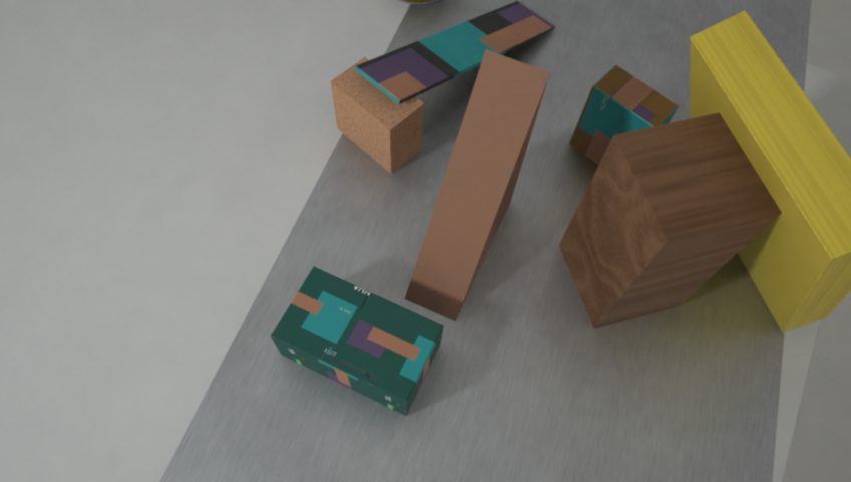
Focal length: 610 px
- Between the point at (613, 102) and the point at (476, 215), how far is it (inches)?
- 5.6 in
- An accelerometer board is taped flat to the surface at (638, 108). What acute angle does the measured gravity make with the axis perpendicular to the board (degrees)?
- 1 deg
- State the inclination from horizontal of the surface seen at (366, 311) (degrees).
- 0 deg
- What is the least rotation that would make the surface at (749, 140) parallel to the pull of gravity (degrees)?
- 24 deg
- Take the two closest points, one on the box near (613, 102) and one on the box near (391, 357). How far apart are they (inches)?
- 8.1 in
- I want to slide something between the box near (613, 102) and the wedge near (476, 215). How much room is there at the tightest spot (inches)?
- 3.1 in
